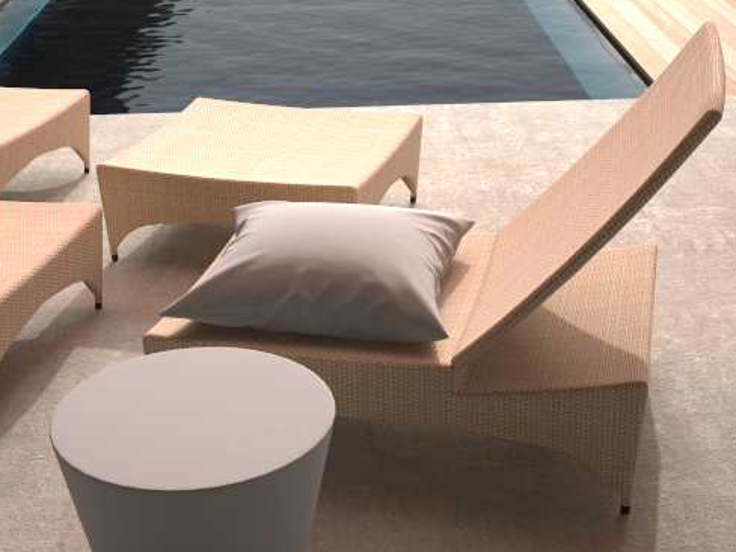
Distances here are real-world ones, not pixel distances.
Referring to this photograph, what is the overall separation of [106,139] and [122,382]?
2693 millimetres

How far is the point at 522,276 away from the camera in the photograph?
2.74 meters

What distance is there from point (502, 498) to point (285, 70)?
4.53 meters

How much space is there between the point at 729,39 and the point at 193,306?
530 cm

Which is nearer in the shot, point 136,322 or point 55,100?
point 136,322

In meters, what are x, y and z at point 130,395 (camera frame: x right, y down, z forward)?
(-0.41, 0.20, 2.31)

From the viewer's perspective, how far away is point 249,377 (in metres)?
2.37

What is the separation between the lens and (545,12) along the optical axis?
8021 millimetres

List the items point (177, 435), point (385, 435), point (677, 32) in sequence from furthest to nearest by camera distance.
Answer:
1. point (677, 32)
2. point (385, 435)
3. point (177, 435)

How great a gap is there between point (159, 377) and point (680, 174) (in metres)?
2.55

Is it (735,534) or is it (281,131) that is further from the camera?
(281,131)

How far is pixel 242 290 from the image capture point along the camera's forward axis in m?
2.72

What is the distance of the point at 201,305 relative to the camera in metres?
2.72

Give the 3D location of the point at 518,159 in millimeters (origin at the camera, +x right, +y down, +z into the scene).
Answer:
(518, -406, 4605)

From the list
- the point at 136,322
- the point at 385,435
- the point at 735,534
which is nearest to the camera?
the point at 735,534

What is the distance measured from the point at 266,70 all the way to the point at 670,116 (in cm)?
450

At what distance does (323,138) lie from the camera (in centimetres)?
399

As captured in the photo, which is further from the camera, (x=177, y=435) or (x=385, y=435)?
(x=385, y=435)

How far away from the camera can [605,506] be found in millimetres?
2691

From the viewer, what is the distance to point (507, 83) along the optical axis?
21.6ft

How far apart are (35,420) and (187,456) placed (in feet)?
3.32

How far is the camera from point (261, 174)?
3.69 metres

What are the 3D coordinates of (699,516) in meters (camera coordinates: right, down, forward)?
(0.64, 0.46, 2.65)
